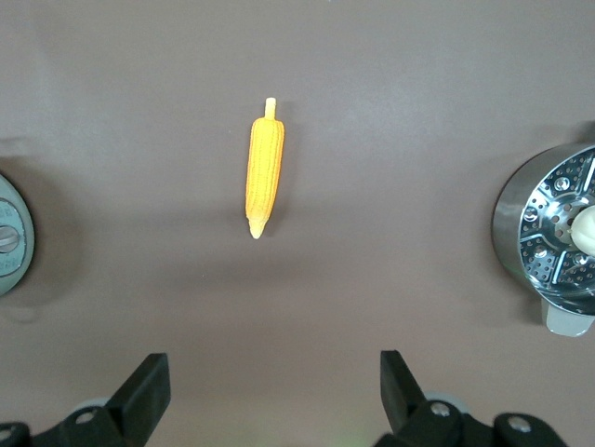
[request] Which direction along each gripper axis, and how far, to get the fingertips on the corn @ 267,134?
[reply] Left 3.2 cm, then up 14.7 cm, then forward 37.4 cm
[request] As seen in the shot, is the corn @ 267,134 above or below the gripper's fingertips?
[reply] Above
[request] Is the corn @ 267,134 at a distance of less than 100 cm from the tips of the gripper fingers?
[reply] Yes
